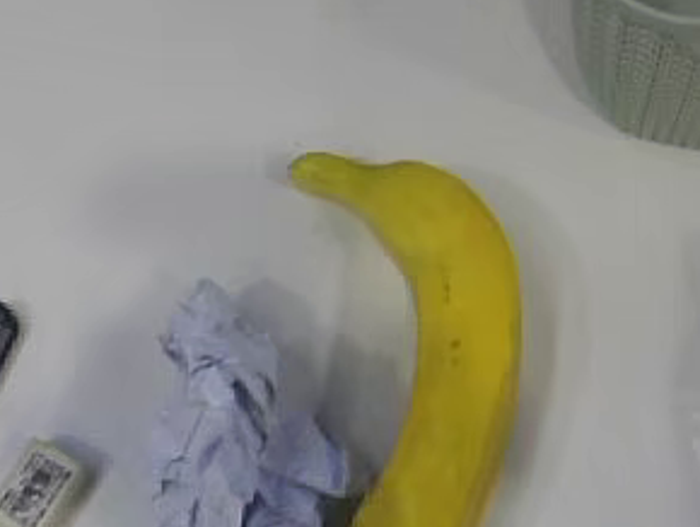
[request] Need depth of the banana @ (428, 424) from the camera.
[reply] Approximately 36.2 cm
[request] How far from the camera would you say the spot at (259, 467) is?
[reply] Approximately 36.1 cm
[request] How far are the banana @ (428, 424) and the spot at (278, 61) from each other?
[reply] Approximately 17.5 cm
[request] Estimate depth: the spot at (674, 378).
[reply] Approximately 40.2 cm
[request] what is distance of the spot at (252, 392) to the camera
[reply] Approximately 36.4 cm
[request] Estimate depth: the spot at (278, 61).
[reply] Approximately 46.8 cm
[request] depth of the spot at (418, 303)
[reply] Approximately 39.1 cm
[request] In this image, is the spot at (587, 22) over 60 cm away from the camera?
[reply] No
